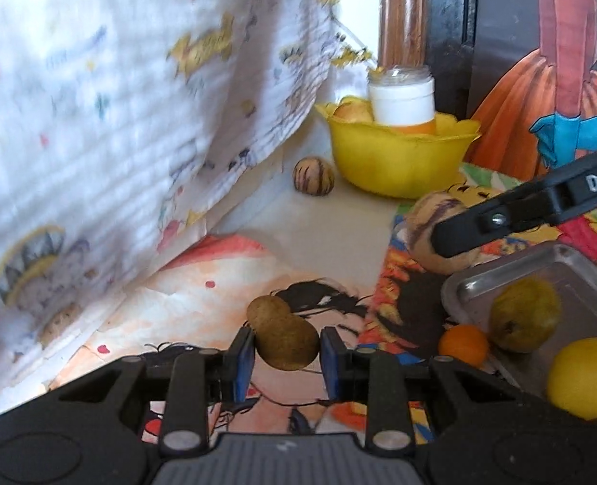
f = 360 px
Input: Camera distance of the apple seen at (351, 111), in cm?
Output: I'd estimate 41.8 centimeters.
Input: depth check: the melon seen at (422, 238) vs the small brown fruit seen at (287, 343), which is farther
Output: Looks like the melon.
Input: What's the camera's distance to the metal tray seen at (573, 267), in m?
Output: It's roughly 0.298 meters from the lens.
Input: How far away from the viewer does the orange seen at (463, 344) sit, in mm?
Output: Looks like 206 millimeters.
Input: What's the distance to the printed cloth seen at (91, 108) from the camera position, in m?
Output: The depth is 0.111 meters.
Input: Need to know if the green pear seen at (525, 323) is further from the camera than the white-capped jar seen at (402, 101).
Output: no
